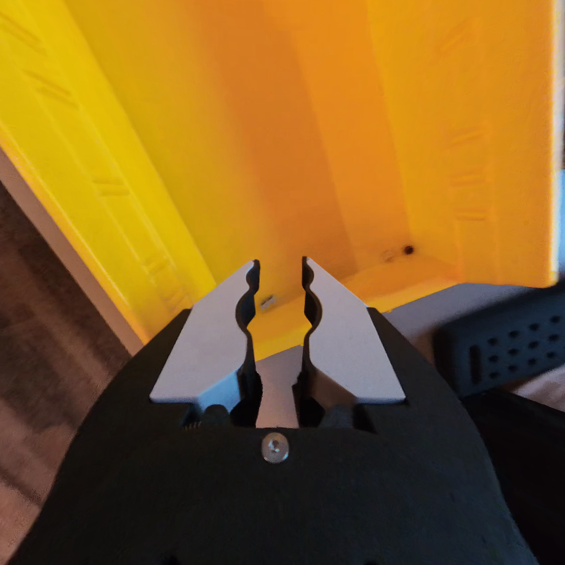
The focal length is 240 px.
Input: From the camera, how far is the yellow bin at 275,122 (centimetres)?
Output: Estimated at 18.0 centimetres.
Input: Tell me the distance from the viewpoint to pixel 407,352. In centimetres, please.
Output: 7.6 centimetres, roughly.
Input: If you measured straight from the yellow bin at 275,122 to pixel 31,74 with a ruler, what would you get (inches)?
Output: Estimated: 5.2 inches.
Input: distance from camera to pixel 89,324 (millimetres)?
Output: Pixel 89,324 sits about 974 millimetres away.
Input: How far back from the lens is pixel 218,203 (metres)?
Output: The depth is 0.195 metres.
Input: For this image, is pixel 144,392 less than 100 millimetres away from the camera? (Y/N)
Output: Y
